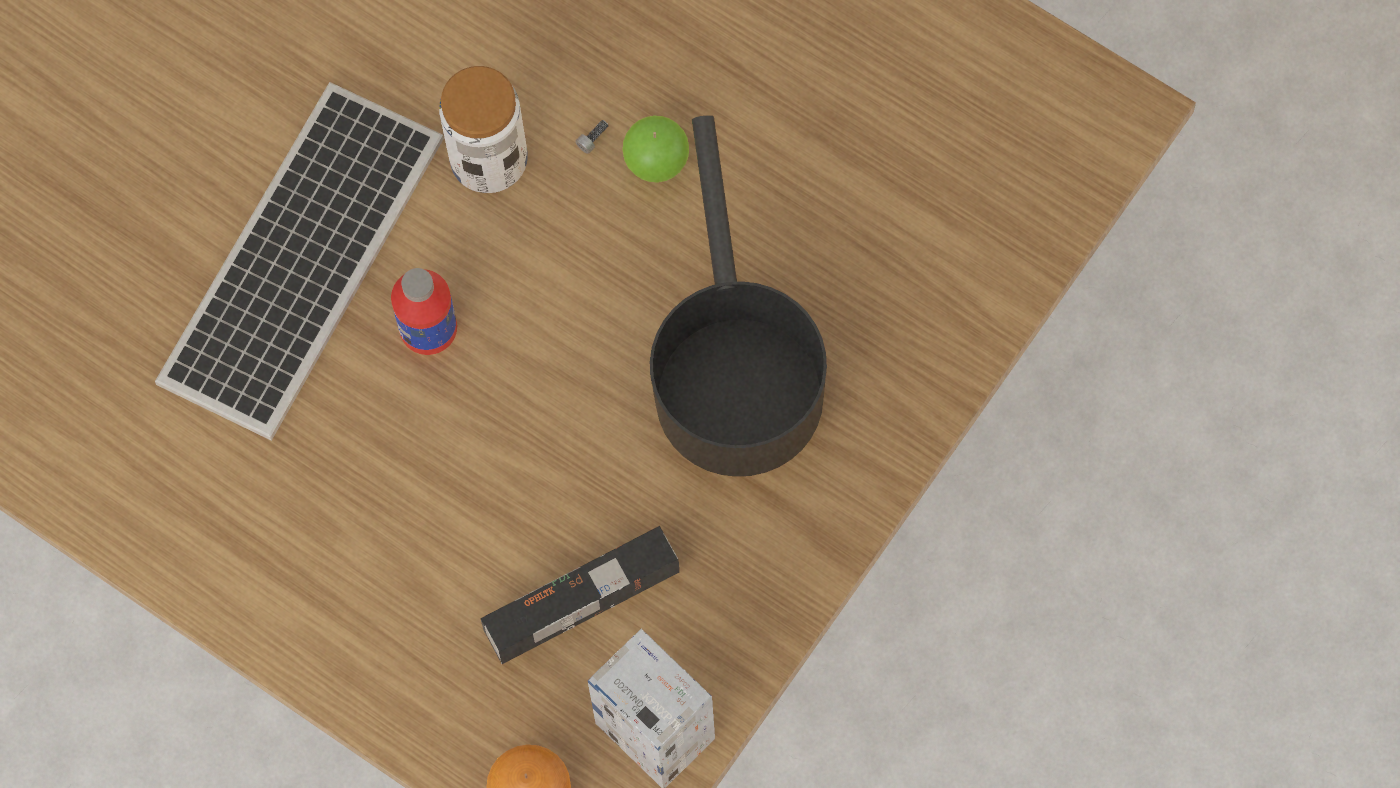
Q1. Checking: how far is the box located at [580, 595] from my camera right now? No need to be exact.
A1. 378 cm

Q2. How far does the pot located at [735, 356] sit from the point at [821, 214]? No need to be exact.
A2. 17 cm

Q3. What's the distance to the pot located at [735, 356] from the camera position? No need to be exact.
A3. 389 cm

Q4. The box located at [580, 595] from the keyboard located at [299, 261], distance? No need to be exact.
A4. 45 cm

Q5. camera to the point at [1269, 384] longer than camera to the keyboard located at [299, 261]?
A5. yes

